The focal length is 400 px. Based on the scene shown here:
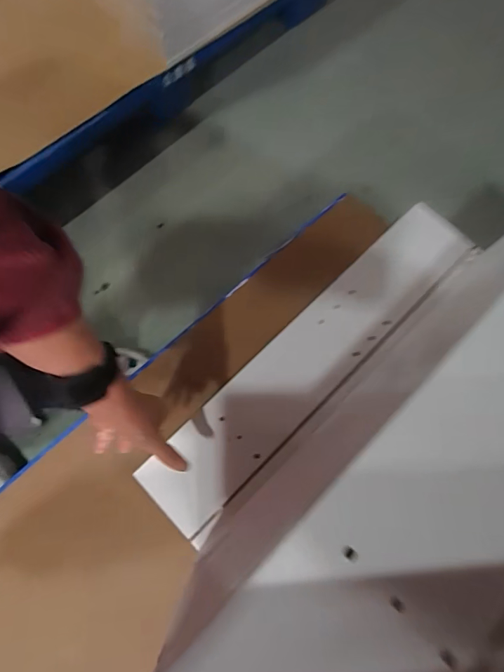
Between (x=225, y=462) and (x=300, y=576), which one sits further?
(x=225, y=462)

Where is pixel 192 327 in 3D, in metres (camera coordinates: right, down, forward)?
(-0.103, -0.015, 0.696)

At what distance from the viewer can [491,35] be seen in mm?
1004

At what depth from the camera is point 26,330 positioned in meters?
0.27

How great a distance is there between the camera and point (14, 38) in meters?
0.94

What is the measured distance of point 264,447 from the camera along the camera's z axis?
50.4cm

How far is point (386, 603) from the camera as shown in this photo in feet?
0.67

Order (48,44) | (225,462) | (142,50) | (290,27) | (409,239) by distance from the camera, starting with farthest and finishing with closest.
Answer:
(290,27)
(48,44)
(142,50)
(409,239)
(225,462)

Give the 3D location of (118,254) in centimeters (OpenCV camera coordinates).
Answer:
(-30.1, -18.4, 90.7)

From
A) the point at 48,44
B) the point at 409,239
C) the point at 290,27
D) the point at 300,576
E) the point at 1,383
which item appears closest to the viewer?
the point at 300,576

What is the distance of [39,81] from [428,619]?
1.23 m

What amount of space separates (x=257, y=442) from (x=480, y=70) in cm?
117.0

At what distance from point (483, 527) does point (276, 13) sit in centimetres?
112.0

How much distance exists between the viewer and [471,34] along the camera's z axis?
101.5 centimetres

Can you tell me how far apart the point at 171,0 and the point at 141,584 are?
1.01 metres

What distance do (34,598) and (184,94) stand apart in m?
1.05

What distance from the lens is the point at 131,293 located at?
84.7cm

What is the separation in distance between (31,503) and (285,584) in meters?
0.54

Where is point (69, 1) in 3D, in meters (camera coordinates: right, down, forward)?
(-0.391, -0.715, 0.856)

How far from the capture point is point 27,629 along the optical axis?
519 millimetres

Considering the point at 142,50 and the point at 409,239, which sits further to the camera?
the point at 142,50

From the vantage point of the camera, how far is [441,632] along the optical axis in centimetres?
19.9

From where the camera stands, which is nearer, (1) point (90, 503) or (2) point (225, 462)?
(2) point (225, 462)
